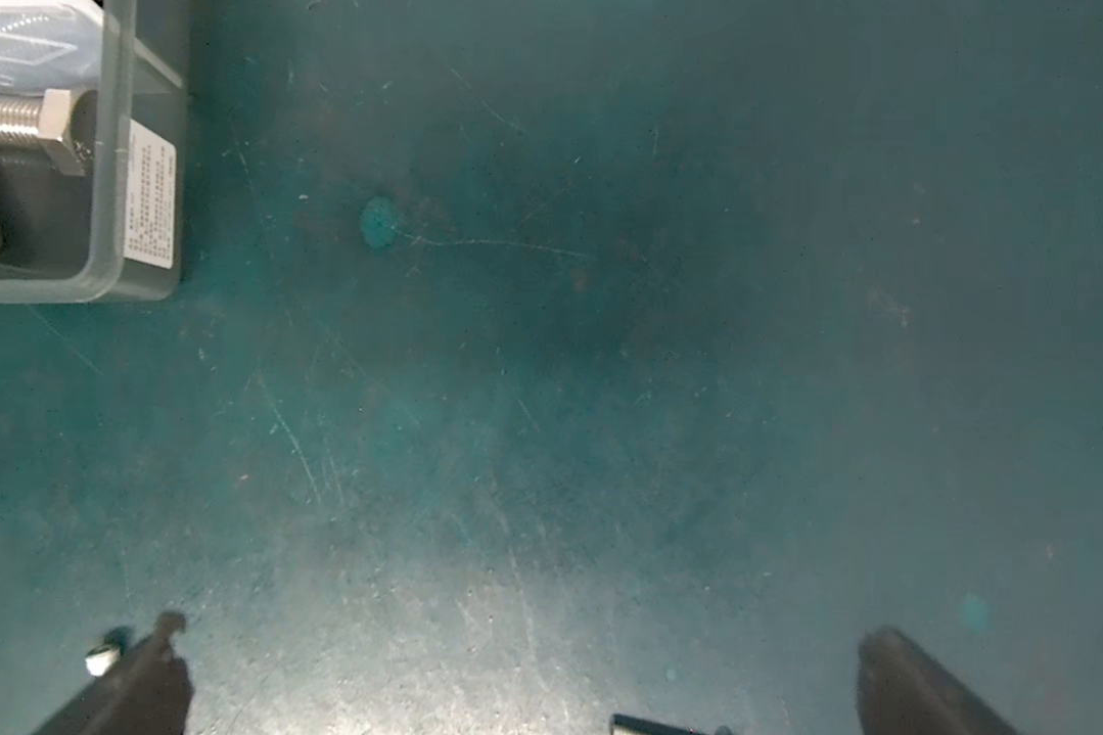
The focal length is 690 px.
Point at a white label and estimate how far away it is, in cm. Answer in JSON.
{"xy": [151, 154], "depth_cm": 19.4}
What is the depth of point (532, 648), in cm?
20.5
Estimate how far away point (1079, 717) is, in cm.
20.3
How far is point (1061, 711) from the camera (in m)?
0.203
